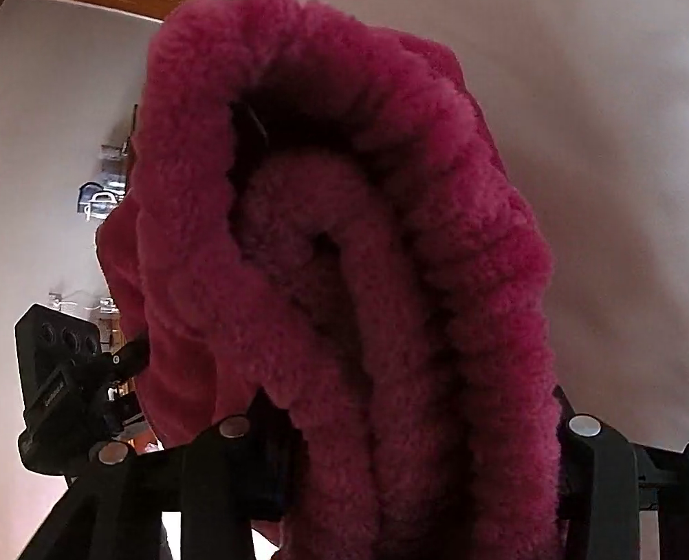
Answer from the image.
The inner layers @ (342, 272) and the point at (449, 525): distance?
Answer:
~5.6 cm
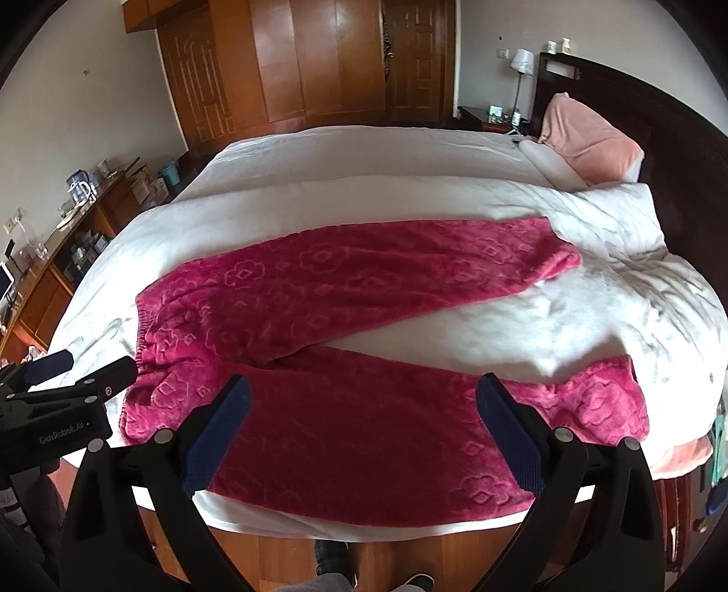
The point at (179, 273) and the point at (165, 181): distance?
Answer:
~310.0 cm
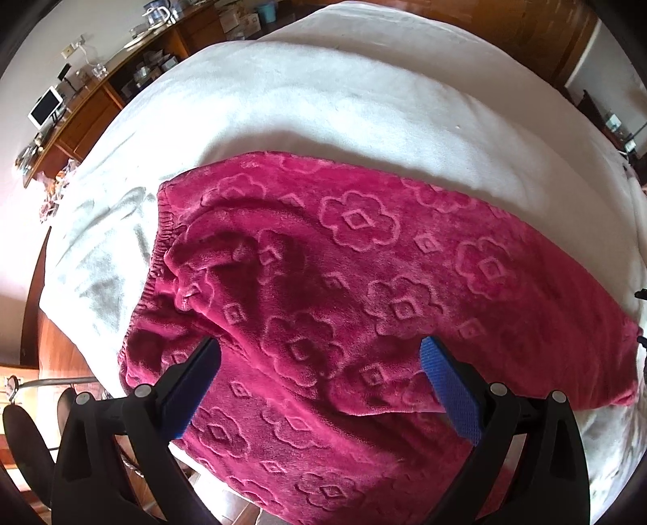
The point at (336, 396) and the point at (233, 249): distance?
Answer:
~20.3 cm
